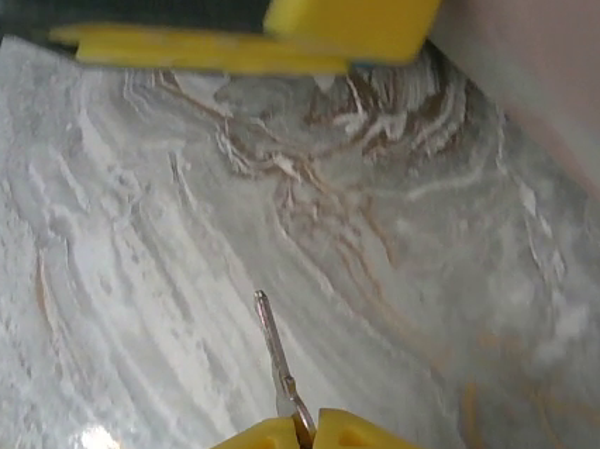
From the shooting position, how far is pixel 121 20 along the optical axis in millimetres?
73

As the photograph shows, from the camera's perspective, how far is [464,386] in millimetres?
126

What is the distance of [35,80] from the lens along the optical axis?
20.5cm

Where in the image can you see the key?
(279, 362)

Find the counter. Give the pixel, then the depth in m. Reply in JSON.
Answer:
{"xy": [14, 321], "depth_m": 0.170}

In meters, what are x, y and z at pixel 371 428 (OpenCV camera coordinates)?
(0.011, 0.032, 0.084)

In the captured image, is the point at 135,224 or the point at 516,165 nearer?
the point at 516,165

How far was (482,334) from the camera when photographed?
0.129 meters

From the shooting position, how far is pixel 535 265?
0.131 metres

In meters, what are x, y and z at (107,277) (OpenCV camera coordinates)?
(-0.058, 0.016, 0.166)

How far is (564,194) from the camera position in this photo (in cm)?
13.5

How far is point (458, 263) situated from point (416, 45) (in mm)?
57

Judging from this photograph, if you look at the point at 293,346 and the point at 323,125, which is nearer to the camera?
the point at 293,346

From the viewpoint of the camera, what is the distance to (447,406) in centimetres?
12.6

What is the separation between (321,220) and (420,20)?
0.210ft

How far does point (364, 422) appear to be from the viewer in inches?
3.39

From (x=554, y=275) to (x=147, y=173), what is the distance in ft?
0.397

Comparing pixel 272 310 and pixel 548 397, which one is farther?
pixel 272 310

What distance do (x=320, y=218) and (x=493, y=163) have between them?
1.87 inches
